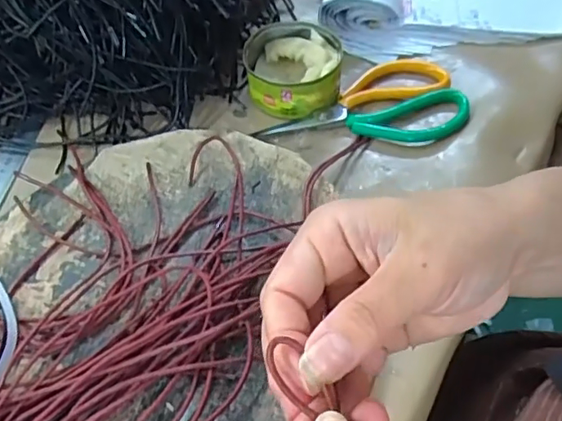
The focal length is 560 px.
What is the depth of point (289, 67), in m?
0.460
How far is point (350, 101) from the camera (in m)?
0.466
